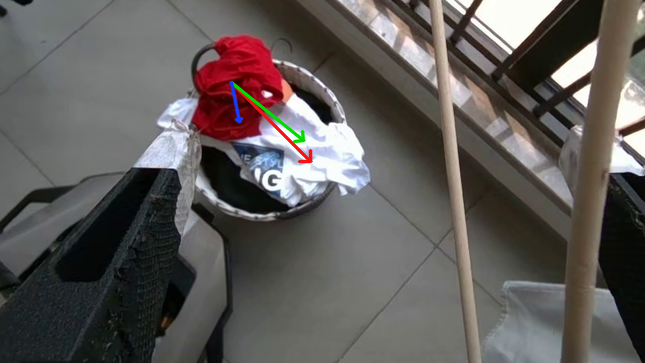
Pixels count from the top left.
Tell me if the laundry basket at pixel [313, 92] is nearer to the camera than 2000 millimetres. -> yep
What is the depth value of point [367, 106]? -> ~1387 millimetres
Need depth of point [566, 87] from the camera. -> ~922 millimetres
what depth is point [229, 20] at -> ~1436 millimetres
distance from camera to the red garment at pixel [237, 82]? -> ~972 millimetres
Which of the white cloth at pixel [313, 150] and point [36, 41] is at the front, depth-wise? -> the white cloth at pixel [313, 150]
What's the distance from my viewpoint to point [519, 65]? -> ~999 millimetres
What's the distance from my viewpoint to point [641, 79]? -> ~799 millimetres
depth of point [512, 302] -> ~872 millimetres
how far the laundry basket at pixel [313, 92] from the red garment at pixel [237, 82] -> ~190 millimetres
